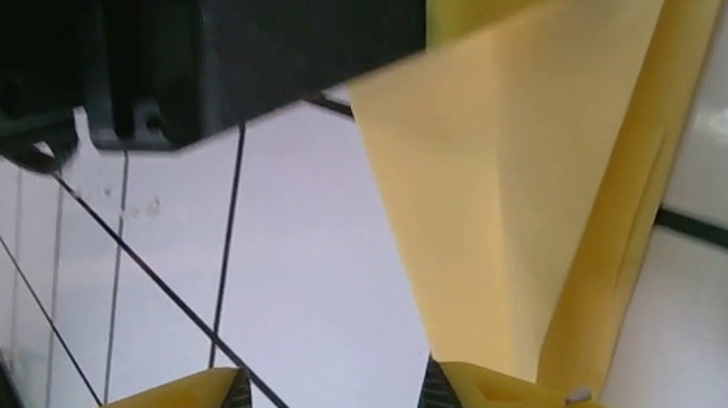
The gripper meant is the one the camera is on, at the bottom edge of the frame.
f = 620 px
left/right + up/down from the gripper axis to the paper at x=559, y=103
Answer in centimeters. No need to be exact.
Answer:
right 4; up 3
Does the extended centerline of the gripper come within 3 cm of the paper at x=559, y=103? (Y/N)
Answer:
N
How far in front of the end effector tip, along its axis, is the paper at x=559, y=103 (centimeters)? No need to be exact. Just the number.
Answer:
5
